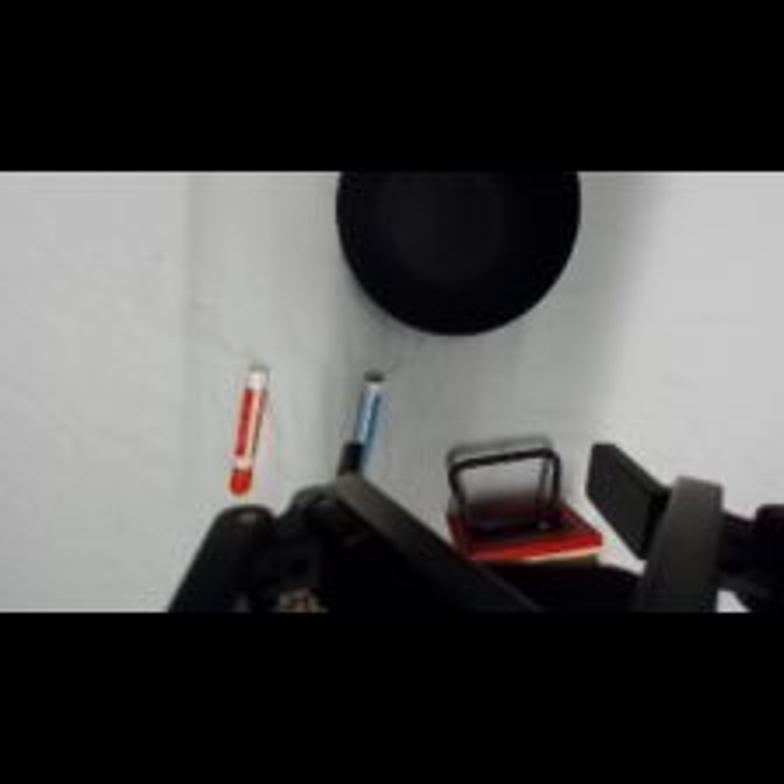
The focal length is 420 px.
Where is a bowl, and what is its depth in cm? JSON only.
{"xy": [460, 246], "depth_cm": 35.8}
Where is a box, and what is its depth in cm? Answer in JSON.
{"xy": [519, 519], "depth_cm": 38.7}
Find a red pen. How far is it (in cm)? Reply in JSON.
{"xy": [250, 428], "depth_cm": 38.5}
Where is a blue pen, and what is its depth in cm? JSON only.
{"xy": [369, 421], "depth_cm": 38.1}
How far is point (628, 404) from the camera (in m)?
0.402
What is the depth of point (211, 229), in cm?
35.4
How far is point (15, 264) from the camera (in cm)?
35.6
